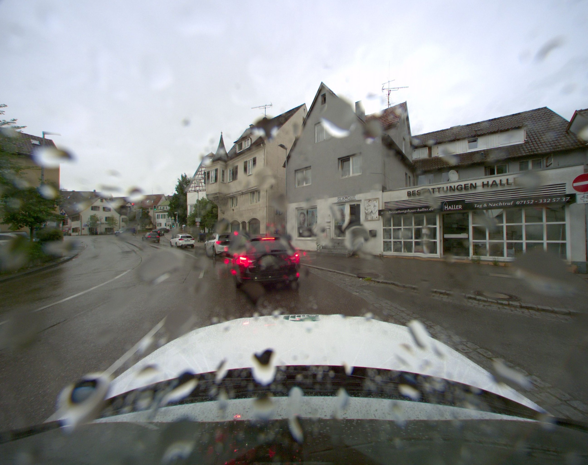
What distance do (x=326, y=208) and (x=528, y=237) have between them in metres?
9.70

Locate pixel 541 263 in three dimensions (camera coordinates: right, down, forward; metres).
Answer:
(8.99, 1.19, 8.12)

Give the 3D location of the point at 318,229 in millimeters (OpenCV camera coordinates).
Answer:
(1432, -102, 15447)

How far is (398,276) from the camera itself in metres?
7.01

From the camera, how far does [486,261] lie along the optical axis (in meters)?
9.18

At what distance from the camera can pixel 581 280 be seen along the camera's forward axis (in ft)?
21.3

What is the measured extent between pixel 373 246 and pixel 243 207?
46.0 ft

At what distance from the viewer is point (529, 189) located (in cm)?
870

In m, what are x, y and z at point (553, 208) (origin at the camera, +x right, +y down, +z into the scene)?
(9.83, -0.88, 8.48)

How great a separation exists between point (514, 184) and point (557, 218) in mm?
1825

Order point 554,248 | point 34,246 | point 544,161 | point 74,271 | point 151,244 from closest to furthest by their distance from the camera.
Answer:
point 554,248 → point 74,271 → point 34,246 → point 544,161 → point 151,244

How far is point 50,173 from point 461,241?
119 ft

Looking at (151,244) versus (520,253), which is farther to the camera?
(151,244)

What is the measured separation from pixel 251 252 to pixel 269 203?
14.4 meters

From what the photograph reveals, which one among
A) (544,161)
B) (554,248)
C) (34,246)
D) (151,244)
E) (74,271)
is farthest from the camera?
(151,244)

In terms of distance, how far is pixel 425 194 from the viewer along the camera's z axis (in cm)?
1115

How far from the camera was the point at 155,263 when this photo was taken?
11.7 metres

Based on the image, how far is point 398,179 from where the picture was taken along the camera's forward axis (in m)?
15.3

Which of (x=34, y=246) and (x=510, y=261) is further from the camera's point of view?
(x=34, y=246)

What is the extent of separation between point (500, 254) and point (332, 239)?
791cm

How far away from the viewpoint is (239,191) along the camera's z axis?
22.4 m

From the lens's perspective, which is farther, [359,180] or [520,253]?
[359,180]

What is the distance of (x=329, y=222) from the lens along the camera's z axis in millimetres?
14831
